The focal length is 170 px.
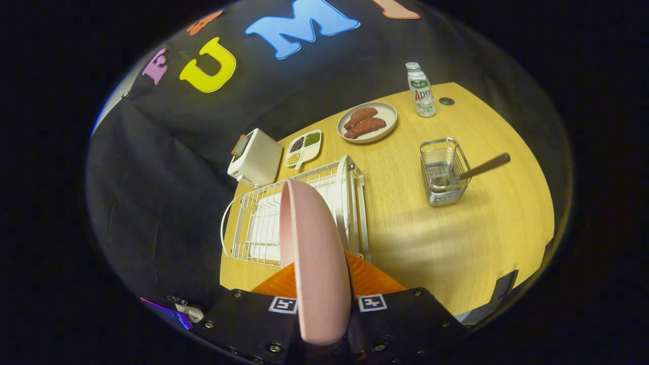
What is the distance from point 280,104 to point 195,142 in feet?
1.94

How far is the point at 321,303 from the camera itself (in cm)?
6.1

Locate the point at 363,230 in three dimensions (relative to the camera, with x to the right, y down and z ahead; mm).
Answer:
(68, 96, 321)

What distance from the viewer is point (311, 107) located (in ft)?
2.01

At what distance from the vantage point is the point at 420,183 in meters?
0.32

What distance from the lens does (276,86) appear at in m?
0.51

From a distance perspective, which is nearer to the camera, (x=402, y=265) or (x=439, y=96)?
(x=402, y=265)

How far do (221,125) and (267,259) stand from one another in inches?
28.88

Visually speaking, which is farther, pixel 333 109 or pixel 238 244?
pixel 333 109

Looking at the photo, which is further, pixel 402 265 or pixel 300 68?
pixel 300 68

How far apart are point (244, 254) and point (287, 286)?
509 millimetres

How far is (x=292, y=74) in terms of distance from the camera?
1.534ft

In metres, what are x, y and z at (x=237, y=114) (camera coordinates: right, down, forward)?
(-0.427, -0.395, 0.603)

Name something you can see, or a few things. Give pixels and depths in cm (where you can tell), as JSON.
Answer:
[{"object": "wire basket", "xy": [441, 172]}, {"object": "pink plate", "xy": [314, 264], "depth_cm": 7.7}, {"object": "bottle", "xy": [421, 89], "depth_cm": 29.7}, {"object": "tabletop", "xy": [456, 238], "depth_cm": 22.5}, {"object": "white dish rack", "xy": [253, 222], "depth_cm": 52.4}, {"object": "spoon", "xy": [484, 166]}]

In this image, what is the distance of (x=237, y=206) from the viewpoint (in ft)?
2.22

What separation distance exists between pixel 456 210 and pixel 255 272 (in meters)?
0.56

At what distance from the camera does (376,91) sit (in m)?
0.53

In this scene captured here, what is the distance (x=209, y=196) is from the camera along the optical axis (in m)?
0.82
